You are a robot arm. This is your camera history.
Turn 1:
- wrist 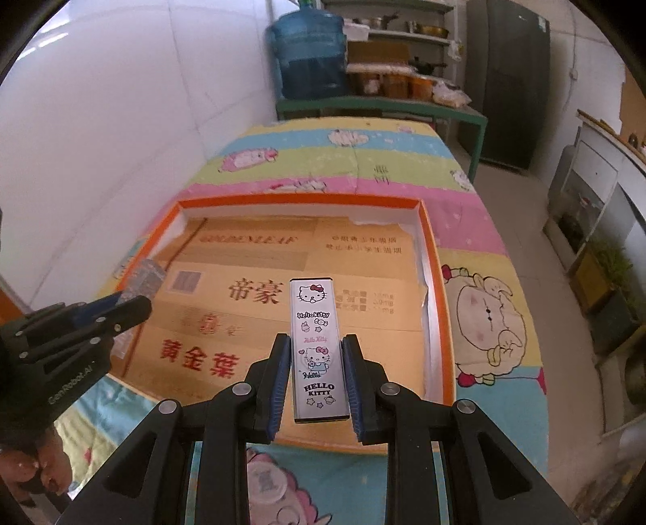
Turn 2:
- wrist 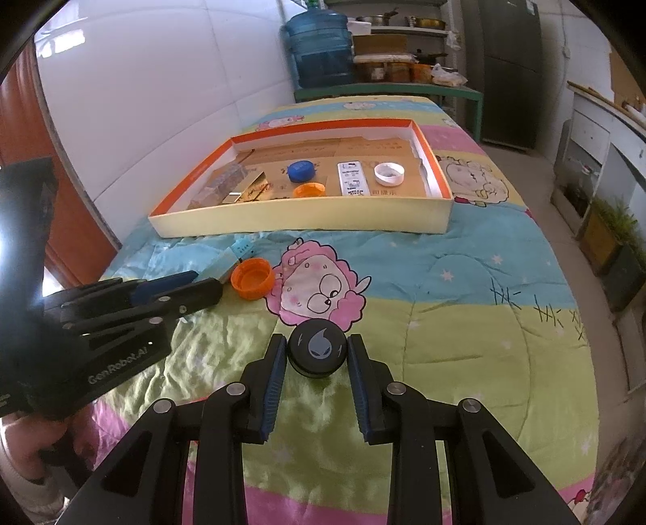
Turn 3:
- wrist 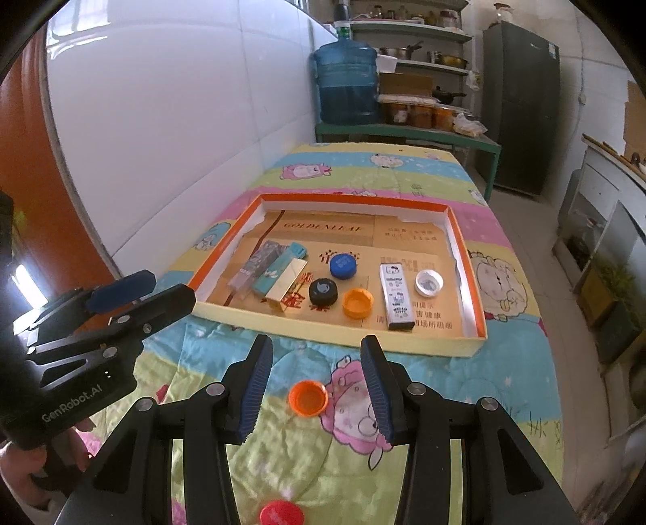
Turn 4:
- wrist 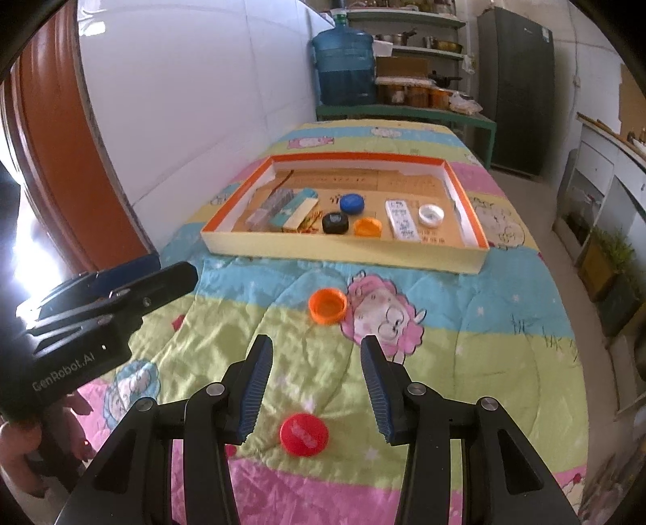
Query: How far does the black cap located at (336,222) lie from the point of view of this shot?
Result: 266 millimetres
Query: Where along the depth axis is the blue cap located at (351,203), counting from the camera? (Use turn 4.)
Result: 284 millimetres
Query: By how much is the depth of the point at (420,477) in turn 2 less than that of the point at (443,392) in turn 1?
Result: 89 millimetres
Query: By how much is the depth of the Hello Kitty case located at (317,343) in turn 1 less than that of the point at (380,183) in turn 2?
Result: 113 millimetres
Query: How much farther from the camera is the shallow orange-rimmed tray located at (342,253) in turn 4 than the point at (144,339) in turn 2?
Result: 144 millimetres
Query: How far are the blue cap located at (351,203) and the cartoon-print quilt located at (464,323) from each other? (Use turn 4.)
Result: 183 millimetres
